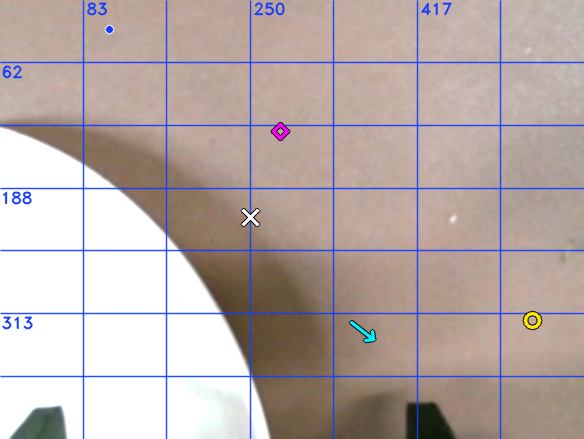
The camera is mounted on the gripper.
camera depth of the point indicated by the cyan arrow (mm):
168
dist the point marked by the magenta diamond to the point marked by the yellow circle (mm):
83
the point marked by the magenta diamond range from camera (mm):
168
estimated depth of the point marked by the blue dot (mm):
173
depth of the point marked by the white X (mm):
171
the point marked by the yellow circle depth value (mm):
162
